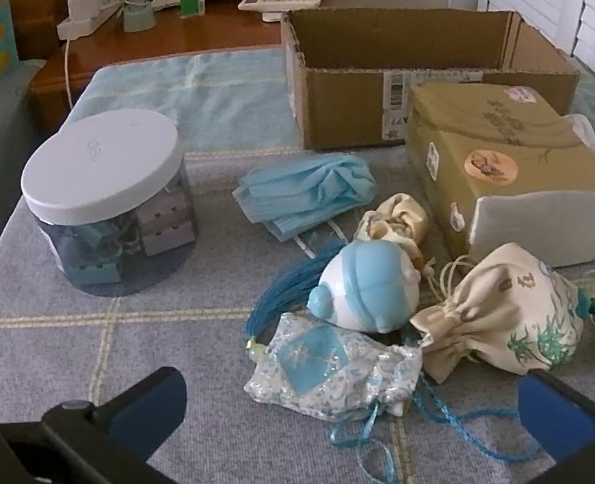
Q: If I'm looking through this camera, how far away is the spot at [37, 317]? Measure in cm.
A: 28
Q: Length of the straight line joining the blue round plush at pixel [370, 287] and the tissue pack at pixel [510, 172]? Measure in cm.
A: 10
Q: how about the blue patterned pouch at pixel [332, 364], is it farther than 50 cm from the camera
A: no
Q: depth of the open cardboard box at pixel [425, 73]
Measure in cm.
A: 34
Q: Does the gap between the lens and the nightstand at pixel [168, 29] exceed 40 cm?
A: yes
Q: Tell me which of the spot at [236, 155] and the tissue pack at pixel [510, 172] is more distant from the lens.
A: spot at [236, 155]
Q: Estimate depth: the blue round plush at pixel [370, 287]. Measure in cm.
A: 23
